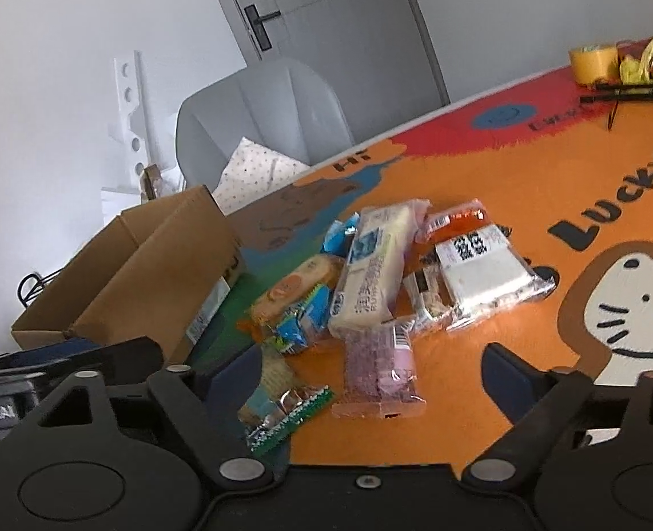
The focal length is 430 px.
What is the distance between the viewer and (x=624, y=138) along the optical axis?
1.163 ft

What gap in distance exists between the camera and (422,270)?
29.5 cm

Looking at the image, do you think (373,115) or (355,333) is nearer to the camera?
(355,333)

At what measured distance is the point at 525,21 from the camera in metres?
1.116

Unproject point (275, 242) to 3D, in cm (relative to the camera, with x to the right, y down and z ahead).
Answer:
(-5.8, -2.6, 47.9)

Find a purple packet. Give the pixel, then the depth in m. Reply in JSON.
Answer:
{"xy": [379, 371], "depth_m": 0.234}

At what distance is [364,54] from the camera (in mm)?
1891

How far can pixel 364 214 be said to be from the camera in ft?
1.196

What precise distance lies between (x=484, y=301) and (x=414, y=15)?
2043mm

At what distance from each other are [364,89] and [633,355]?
6.613ft

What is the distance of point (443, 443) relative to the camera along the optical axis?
205 millimetres

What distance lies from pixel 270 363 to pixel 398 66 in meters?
2.015

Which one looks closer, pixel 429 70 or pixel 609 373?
pixel 609 373

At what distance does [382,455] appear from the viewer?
0.214m

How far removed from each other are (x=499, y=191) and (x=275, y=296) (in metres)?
0.225

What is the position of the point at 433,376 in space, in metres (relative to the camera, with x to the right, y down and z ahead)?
(0.062, 0.067, 0.244)

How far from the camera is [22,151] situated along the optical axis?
1738 millimetres

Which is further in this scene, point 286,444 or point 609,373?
point 286,444
